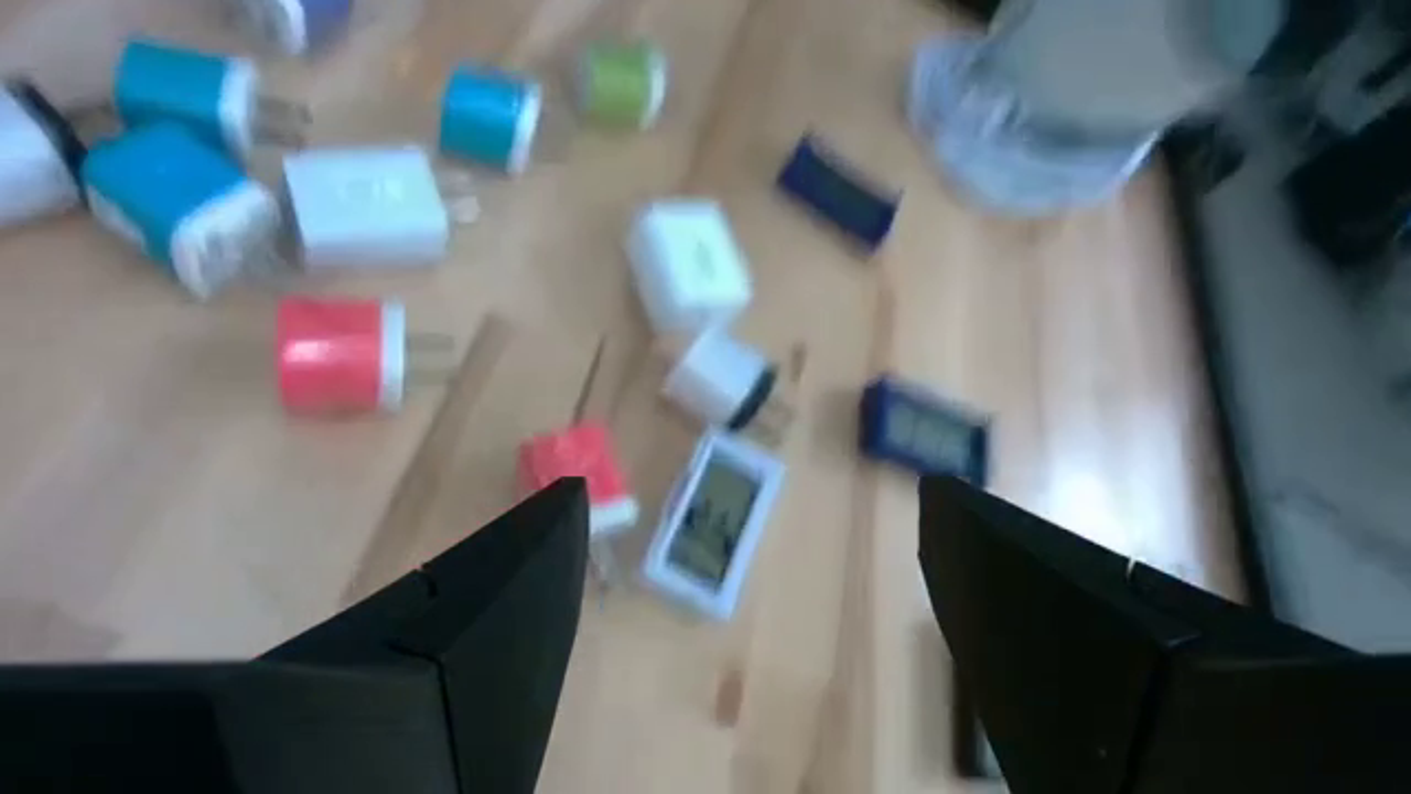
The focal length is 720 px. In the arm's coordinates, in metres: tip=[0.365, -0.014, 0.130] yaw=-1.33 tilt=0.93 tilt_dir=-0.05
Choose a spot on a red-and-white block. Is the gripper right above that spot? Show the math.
Red-and-white block: pixel (569, 453)
Spot straight below the gripper: (566, 665)
Offset right in the picture ≈ -0.012 m
Offset up in the picture ≈ 0.056 m
Picture right, in the arm's axes = (cos(yaw), sin(yaw)) = (cos(-1.33), sin(-1.33)) = (0.238, -0.971)
Picture up, in the arm's axes = (-sin(yaw), cos(yaw)) = (0.971, 0.238)
Move = offset right · picture right + offset up · picture up = -0.012 · (0.238, -0.971) + 0.056 · (0.971, 0.238) = (0.052, 0.025) m
Target = tip + move = (0.365, -0.014) + (0.052, 0.025) = (0.417, 0.011) m
Distance to move = √(0.052² + 0.025²) = 0.058 m
Lined up (within 0.02 m)? 0.058 ≥ 0.02, so no
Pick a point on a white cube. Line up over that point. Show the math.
White cube: pixel (684, 250)
Spot straight below the gripper: (566, 665)
Offset right in the picture ≈ 0.025 m
Offset up in the picture ≈ 0.151 m
Picture right, in the arm's axes = (cos(yaw), sin(yaw)) = (cos(-1.33), sin(-1.33)) = (0.238, -0.971)
Picture up, in the arm's axes = (-sin(yaw), cos(yaw)) = (0.971, 0.238)
Move = offset right · picture right + offset up · picture up = 0.025 · (0.238, -0.971) + 0.151 · (0.971, 0.238) = (0.153, 0.012) m
Target = tip + move = (0.365, -0.014) + (0.153, 0.012) = (0.518, -0.002) m
Distance to move = √(0.153² + 0.012²) = 0.153 m
Lined up before the move (within 0.02 m)? 0.153 ≥ 0.02, so no
